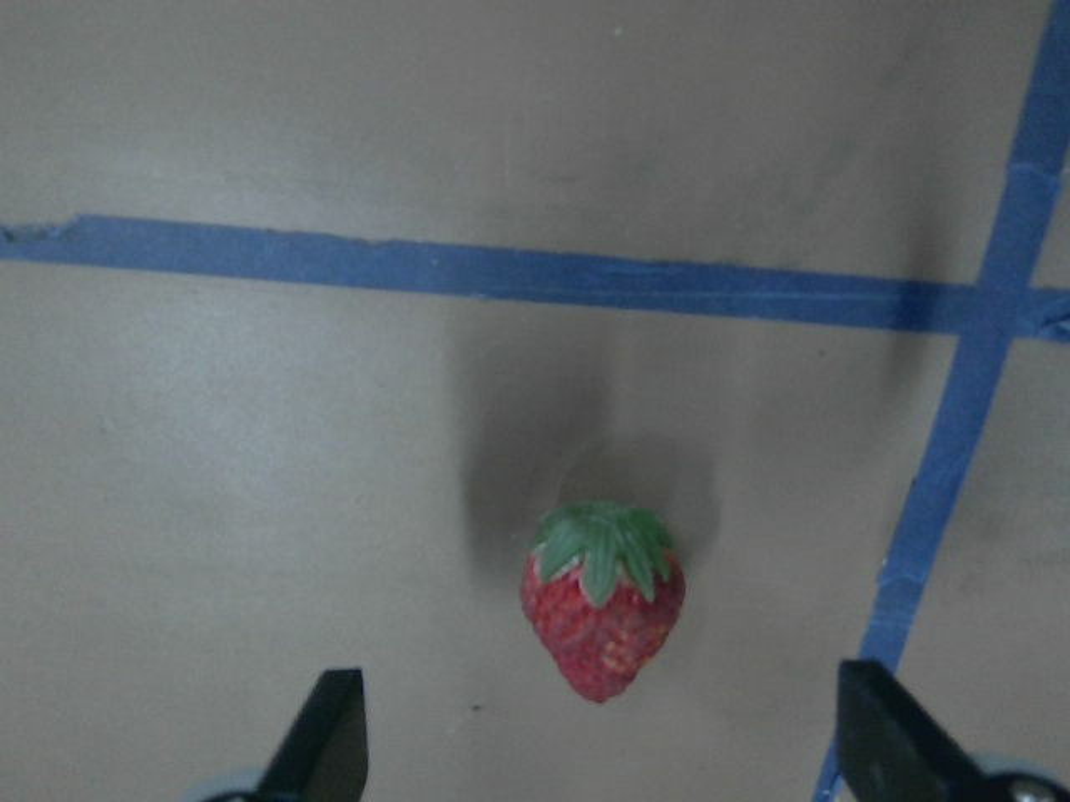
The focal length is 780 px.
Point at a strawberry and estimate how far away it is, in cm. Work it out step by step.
Location: (604, 577)
Edges: (559, 510), (648, 659)
Size in the image = sqrt((648 - 559)**2 + (659 - 510)**2) = 174 px
Physical size ~ 3.3 cm
Depth = focal length * physical size / size in the image = 780 * 3.3 / 174 = 14.8 cm
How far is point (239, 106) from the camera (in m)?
0.136
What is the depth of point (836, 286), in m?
0.146
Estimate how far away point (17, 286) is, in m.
0.151
